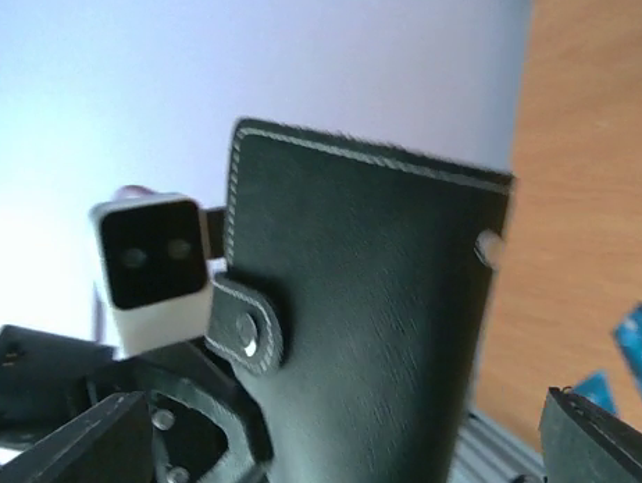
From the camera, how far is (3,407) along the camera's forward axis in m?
0.257

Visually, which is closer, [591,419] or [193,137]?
[591,419]

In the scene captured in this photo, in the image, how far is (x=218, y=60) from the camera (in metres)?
0.778

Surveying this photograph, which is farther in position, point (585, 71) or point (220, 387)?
point (585, 71)

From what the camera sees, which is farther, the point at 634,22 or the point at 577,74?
the point at 577,74

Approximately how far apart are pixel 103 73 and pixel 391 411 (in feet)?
2.445

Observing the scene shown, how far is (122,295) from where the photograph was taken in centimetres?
22.1

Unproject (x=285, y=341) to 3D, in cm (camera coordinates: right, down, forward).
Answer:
(-0.9, 2.5, 13.8)

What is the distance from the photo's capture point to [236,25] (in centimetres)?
78.0

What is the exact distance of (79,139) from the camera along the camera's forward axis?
744mm

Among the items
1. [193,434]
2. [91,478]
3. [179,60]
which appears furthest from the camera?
[179,60]

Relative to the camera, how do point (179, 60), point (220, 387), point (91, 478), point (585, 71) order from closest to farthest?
point (91, 478)
point (220, 387)
point (585, 71)
point (179, 60)

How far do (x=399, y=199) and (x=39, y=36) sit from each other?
76.9 centimetres

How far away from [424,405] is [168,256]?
0.464ft

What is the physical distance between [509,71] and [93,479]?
912 mm

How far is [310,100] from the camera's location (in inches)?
31.87

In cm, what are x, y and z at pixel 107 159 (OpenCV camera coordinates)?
(-29.1, -11.2, 75.3)

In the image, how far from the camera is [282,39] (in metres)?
0.796

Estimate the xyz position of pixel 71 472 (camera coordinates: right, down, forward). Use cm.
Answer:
(-3.3, 3.0, 7.3)

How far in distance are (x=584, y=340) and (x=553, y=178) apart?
0.691ft

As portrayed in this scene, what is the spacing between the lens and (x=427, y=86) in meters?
0.844

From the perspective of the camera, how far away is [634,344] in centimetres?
51.8

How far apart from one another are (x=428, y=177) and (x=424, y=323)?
3.0 cm
